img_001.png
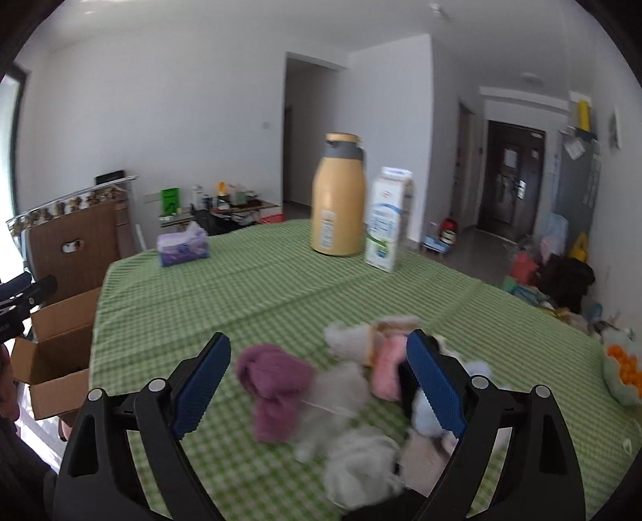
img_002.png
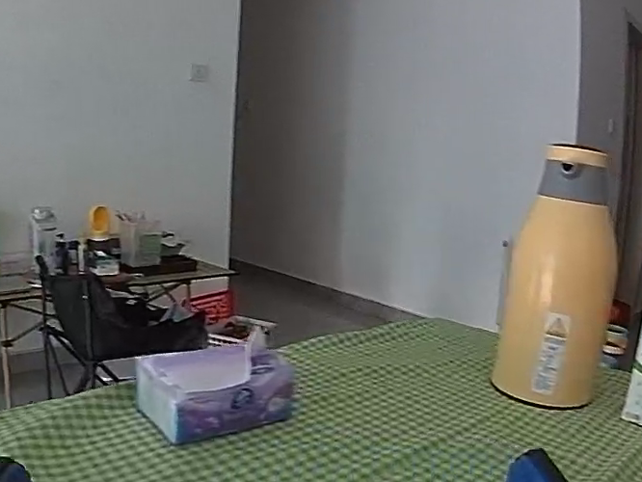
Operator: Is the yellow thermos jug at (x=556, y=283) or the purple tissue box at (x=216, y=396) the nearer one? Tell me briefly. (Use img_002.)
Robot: The purple tissue box is in front.
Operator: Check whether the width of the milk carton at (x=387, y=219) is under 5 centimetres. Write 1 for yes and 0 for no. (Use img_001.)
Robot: 0
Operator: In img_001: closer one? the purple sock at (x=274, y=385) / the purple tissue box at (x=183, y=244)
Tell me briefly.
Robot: The closer one is the purple sock.
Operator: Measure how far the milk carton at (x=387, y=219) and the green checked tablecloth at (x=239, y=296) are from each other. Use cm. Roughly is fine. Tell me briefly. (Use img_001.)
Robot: I'd say 35 centimetres.
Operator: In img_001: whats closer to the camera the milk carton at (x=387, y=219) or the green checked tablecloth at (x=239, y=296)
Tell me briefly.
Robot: The green checked tablecloth is closer to the camera.
